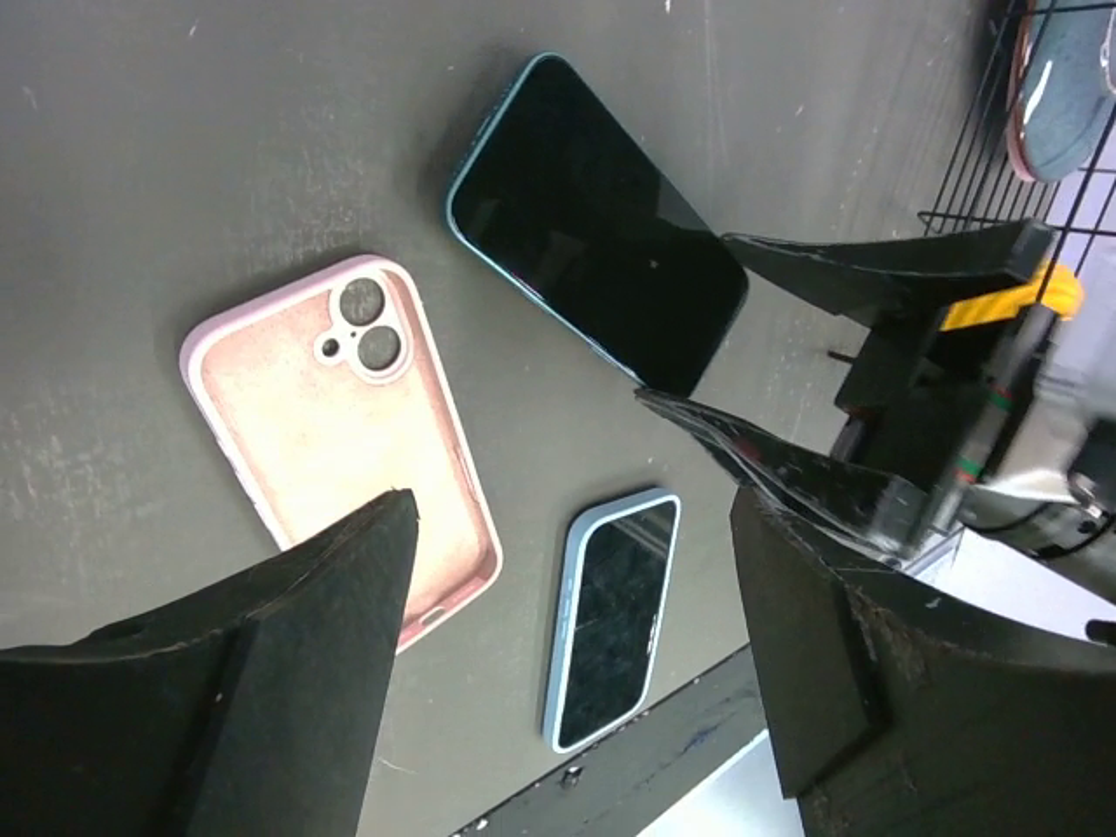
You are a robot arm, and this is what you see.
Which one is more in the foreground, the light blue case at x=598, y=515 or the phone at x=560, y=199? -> phone
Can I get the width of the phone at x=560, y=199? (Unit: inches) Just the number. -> 2.9
